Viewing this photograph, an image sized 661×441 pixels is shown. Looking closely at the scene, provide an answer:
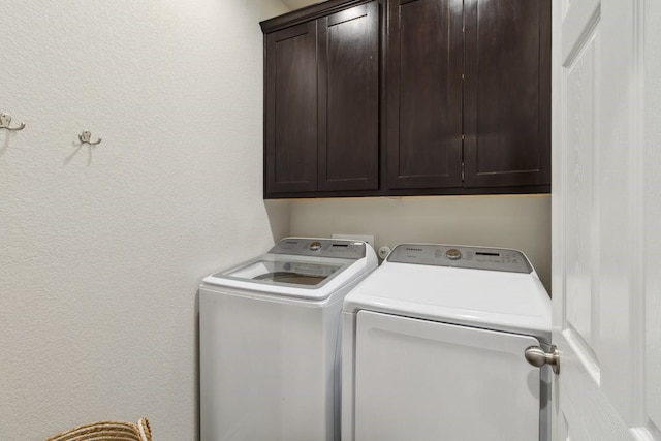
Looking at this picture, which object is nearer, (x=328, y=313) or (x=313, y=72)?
(x=328, y=313)

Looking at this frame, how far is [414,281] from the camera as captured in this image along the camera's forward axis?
4.26 feet

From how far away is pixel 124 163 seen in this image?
3.70 feet

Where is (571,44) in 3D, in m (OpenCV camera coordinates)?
(0.49, -0.36, 0.60)

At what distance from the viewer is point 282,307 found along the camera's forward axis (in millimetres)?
1223

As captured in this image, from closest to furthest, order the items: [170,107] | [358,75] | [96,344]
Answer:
1. [96,344]
2. [170,107]
3. [358,75]

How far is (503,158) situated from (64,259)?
1.77 metres

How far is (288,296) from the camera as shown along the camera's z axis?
122 cm

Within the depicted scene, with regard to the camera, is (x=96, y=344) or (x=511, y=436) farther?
(x=96, y=344)

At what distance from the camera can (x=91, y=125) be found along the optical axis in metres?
1.03

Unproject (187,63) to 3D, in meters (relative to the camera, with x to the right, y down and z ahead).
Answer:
(-0.66, -0.73, 1.37)

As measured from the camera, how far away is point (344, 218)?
2.07 m

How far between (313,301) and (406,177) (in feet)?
2.71

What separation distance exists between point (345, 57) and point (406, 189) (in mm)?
826

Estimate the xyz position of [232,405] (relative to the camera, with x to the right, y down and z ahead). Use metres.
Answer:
(-0.44, 0.84, 1.34)

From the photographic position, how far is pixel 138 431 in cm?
93

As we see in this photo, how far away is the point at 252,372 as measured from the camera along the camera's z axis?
1289 mm

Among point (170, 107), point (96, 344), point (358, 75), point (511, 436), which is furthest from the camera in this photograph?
point (358, 75)

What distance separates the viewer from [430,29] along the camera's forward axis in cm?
149

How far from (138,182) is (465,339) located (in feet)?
4.33

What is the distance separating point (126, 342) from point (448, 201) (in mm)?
1744

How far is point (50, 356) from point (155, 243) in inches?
19.0

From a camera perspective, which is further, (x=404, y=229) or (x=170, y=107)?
(x=404, y=229)
